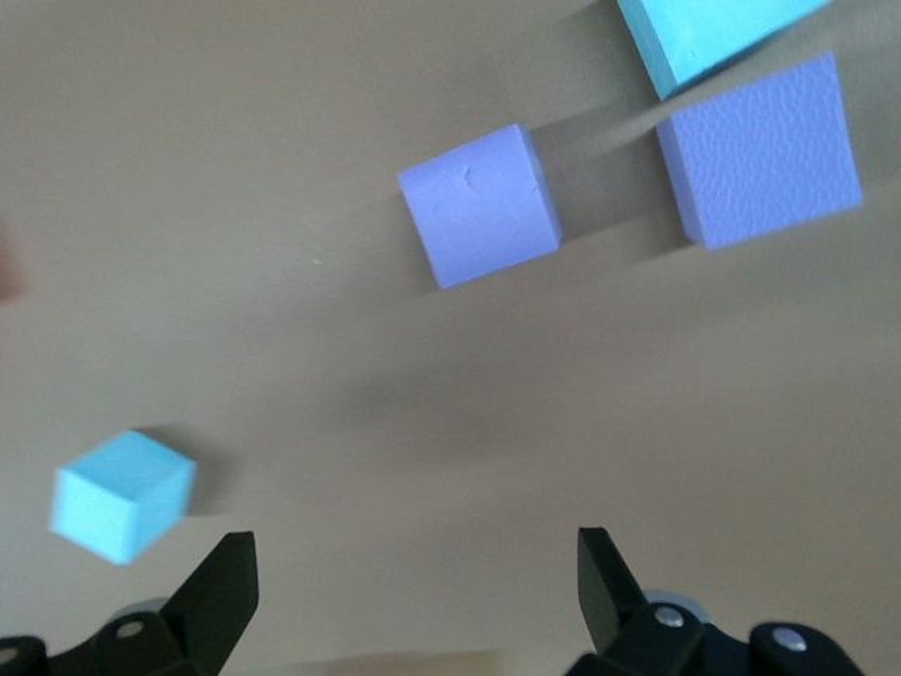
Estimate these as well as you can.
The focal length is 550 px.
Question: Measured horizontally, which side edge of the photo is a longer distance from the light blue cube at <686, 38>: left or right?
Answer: left

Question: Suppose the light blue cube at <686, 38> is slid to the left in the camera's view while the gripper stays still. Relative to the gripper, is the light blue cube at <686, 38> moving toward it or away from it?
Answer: toward it

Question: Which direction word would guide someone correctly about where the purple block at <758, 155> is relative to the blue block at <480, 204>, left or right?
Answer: right

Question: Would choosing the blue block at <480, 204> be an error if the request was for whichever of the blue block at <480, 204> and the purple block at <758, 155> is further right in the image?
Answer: yes

